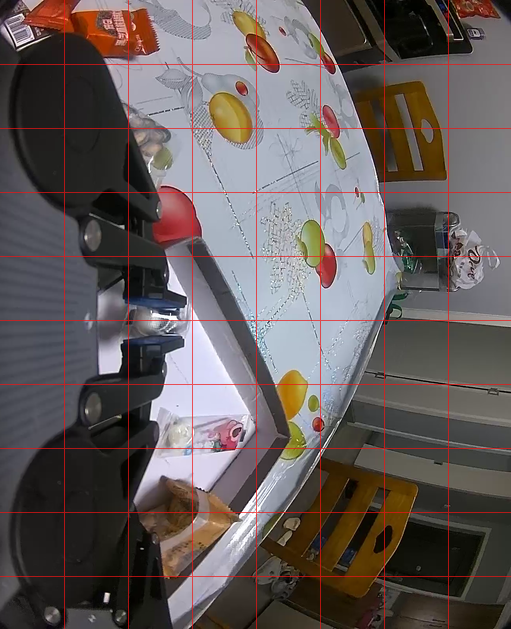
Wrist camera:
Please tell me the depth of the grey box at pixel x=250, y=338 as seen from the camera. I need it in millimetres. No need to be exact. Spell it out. One hundred ninety-seven millimetres
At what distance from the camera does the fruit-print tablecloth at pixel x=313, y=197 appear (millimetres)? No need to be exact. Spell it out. Three hundred sixteen millimetres
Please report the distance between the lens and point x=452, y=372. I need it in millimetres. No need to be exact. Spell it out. One thousand nine hundred twenty-two millimetres
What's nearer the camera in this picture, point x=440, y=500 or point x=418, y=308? Point x=418, y=308
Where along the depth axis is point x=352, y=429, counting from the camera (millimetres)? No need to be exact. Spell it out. Two thousand six hundred thirty-seven millimetres
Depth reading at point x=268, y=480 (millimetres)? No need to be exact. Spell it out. Two hundred seventy millimetres
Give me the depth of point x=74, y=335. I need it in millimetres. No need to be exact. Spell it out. Fifty-four millimetres
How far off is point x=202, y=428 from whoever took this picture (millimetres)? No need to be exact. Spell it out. Two hundred nine millimetres
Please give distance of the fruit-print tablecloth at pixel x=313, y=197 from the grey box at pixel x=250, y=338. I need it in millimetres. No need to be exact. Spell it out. Two hundred ten millimetres
